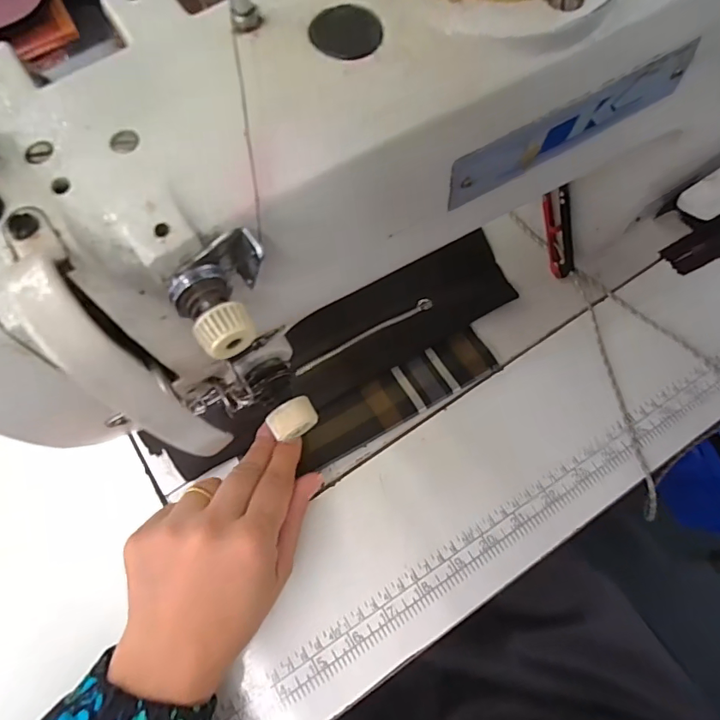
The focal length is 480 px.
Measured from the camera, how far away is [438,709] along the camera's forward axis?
43.1cm

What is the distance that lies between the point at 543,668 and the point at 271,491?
1.028 ft

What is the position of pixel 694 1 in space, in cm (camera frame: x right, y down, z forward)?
(11.1, -11.9, 15.9)

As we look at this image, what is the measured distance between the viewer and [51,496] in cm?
46.4

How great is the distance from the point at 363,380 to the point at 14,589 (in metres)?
0.374

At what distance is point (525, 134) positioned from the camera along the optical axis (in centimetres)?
16.5

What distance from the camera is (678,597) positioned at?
99.7cm

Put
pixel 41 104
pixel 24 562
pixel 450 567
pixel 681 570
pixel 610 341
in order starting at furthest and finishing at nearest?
1. pixel 681 570
2. pixel 24 562
3. pixel 610 341
4. pixel 450 567
5. pixel 41 104

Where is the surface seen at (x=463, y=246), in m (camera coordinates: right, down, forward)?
(0.077, -0.085, 0.359)

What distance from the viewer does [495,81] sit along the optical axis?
14.1cm

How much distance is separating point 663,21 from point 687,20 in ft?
0.036

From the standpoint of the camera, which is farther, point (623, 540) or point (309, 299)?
point (623, 540)

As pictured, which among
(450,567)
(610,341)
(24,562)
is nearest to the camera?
(450,567)

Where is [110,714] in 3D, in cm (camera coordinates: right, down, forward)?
(-11.9, 16.9, 22.9)

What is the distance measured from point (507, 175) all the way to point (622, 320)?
0.218m

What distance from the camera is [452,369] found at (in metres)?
0.335

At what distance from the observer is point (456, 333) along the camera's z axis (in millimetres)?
346

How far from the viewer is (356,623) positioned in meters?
0.293

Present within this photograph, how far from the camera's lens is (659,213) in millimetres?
359

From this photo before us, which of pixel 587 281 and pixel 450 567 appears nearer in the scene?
pixel 450 567

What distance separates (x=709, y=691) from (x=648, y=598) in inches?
8.25

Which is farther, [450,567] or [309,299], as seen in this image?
[450,567]

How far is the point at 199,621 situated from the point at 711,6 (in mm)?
331
